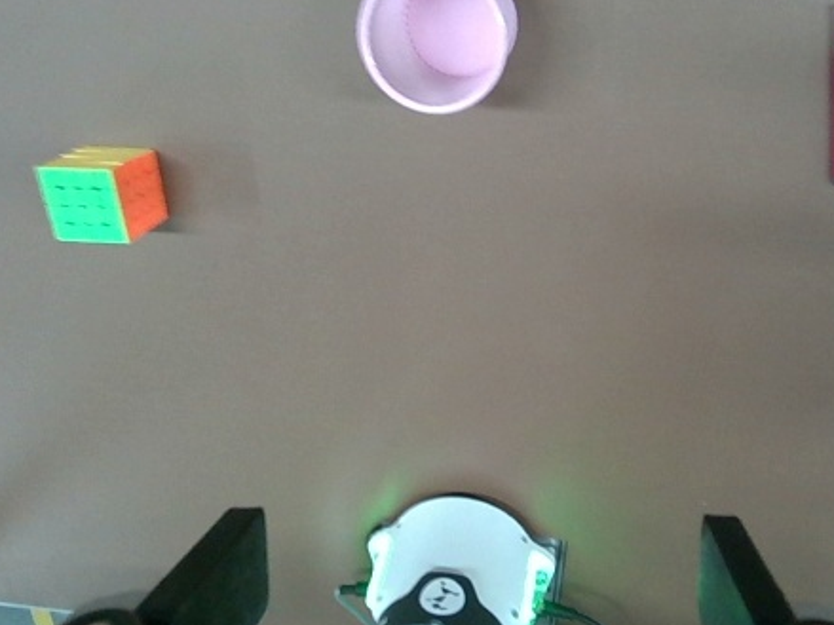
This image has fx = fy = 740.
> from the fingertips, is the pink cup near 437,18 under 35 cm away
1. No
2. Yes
1. No
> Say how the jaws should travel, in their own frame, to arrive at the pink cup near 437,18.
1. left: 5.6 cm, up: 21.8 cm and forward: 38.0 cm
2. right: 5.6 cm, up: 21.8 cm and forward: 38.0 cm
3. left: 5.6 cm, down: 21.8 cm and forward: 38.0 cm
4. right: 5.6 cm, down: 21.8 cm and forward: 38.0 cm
1. left: 5.6 cm, up: 21.8 cm and forward: 38.0 cm
